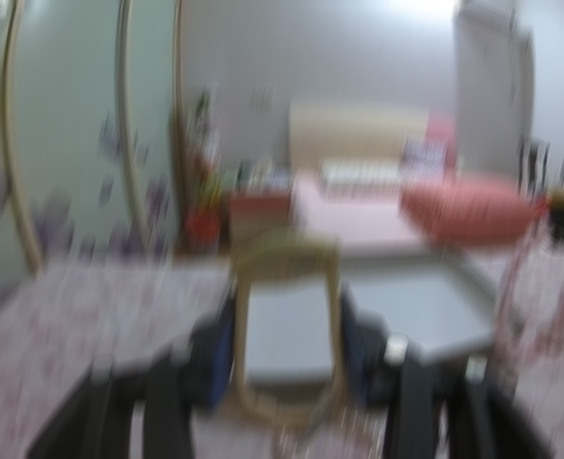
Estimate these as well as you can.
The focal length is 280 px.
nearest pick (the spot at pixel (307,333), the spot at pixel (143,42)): the spot at pixel (307,333)
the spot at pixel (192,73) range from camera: 190 cm
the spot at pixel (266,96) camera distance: 199 cm
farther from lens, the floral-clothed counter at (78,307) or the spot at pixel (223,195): the spot at pixel (223,195)
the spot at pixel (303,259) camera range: 11 cm
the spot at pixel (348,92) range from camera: 198 cm
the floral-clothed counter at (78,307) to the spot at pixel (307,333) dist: 32 cm
